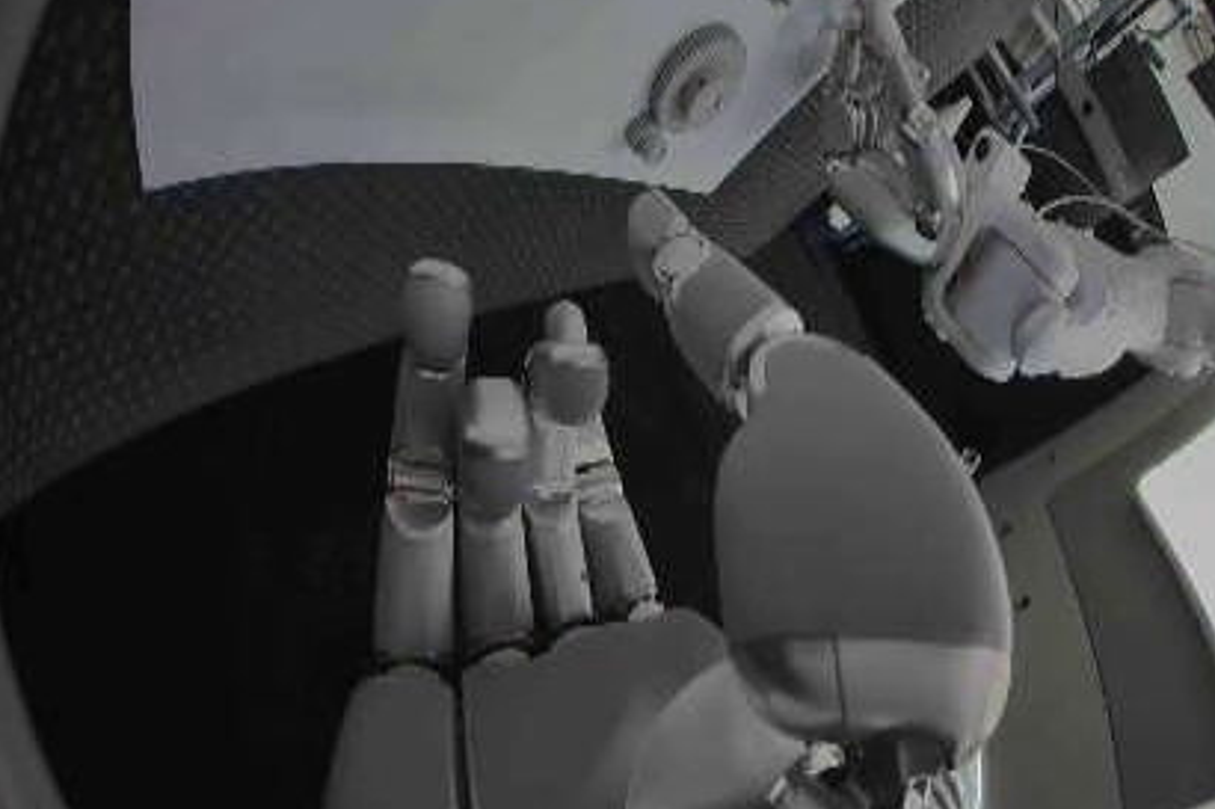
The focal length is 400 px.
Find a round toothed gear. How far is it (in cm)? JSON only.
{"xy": [703, 72], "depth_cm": 18.4}
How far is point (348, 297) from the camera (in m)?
0.171
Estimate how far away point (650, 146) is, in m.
0.210
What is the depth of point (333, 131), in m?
0.100
